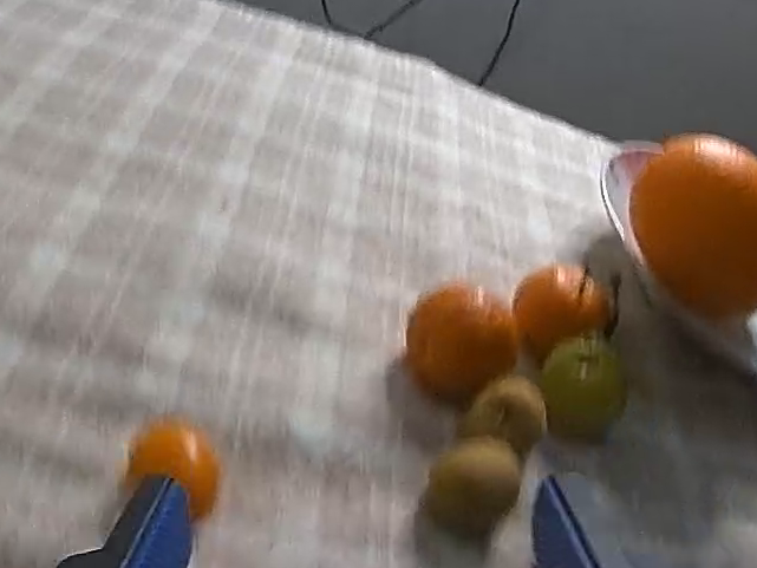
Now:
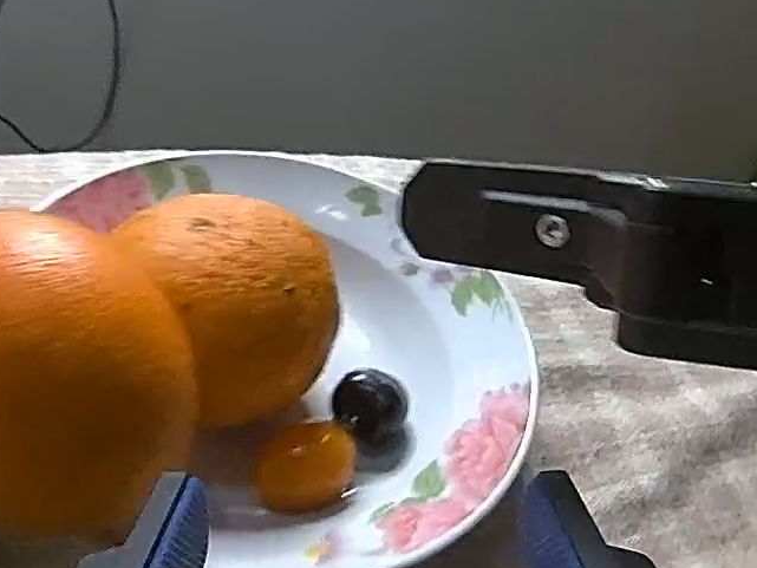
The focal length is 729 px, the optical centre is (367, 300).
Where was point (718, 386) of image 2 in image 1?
out of view
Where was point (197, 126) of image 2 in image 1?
hidden
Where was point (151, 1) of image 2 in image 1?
[541, 30]
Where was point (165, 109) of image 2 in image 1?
hidden
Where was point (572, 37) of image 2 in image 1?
out of view
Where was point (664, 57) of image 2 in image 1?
out of view
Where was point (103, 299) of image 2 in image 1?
out of view
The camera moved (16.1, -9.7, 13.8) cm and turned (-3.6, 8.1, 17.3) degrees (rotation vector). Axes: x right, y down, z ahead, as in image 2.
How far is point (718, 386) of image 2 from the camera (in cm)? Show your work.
In image 1: out of view, so can't triangulate
Depth ~ 29.2 cm
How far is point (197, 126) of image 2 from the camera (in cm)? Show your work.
In image 1: hidden, so can't triangulate
Depth ~ 63.6 cm
